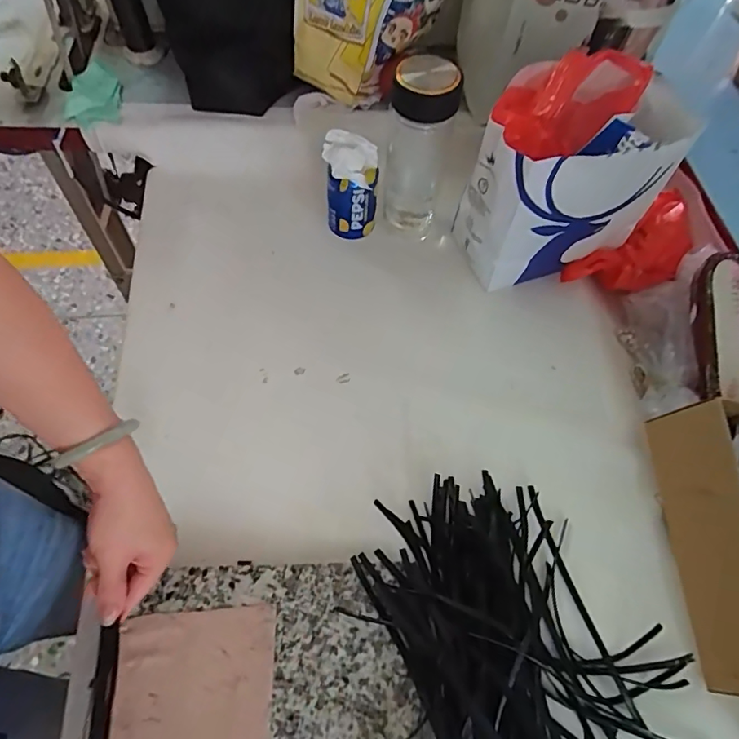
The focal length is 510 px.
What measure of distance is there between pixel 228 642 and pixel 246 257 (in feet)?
1.527

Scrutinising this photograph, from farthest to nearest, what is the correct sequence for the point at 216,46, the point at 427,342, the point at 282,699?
1. the point at 216,46
2. the point at 427,342
3. the point at 282,699

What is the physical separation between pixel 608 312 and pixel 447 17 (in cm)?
51.2

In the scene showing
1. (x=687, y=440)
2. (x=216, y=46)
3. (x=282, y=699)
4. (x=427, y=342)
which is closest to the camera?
(x=282, y=699)

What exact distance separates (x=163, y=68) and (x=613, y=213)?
699mm

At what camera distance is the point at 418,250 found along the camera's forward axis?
2.361 feet

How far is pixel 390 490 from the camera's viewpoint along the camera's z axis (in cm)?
54.6

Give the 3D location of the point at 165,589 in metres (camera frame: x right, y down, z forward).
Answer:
(-0.189, 0.204, 0.472)

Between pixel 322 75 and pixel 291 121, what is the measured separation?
0.081 m

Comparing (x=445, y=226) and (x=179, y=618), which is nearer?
(x=179, y=618)

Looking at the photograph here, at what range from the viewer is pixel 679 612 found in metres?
0.487

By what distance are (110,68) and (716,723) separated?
1.115 meters

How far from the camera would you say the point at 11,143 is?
735mm

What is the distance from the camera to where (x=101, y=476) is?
0.401m

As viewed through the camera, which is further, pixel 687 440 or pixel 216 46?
pixel 216 46

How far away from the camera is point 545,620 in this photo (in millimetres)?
484

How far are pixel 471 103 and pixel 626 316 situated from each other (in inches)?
14.80

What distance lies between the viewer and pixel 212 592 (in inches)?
18.59

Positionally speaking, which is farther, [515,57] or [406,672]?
[515,57]

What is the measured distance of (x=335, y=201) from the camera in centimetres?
65.9

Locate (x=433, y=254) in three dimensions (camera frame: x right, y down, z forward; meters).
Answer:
(0.090, -0.162, 0.712)

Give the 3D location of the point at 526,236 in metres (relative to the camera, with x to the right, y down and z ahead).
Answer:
(0.186, -0.158, 0.603)

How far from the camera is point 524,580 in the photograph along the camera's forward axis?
1.602 feet
